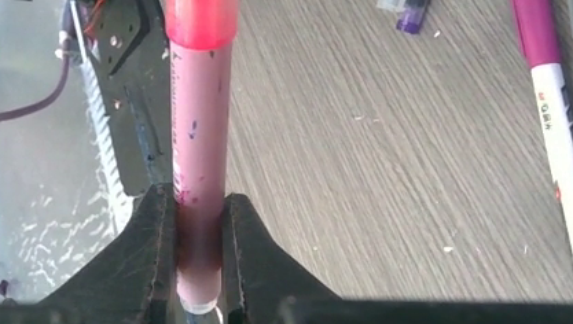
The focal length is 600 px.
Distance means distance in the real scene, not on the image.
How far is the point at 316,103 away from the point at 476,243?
About 11.3cm apart.
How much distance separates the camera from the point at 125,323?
Close to 6.8cm.
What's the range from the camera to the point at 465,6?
26.4cm from the camera.
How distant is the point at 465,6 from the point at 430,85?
Around 3.7cm.
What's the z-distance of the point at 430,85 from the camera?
It's roughly 27.5cm from the lens.
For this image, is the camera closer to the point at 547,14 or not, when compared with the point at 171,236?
no
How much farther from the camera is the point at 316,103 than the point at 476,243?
The point at 316,103 sits 6.9cm further back.
